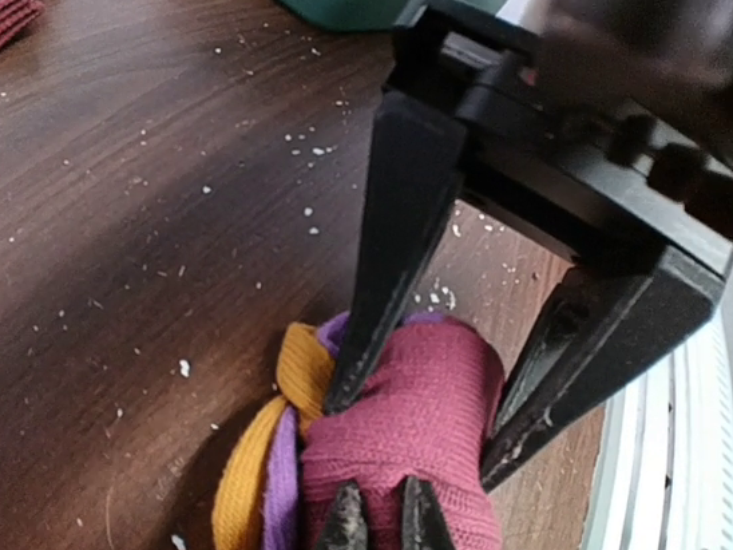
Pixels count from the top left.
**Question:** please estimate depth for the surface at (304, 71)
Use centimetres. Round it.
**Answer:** The surface at (304, 71) sits about 24 cm away.

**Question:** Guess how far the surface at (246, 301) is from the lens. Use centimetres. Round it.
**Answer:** Looks like 14 cm.

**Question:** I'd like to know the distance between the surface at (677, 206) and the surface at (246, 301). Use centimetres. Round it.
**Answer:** Around 13 cm, point to point.

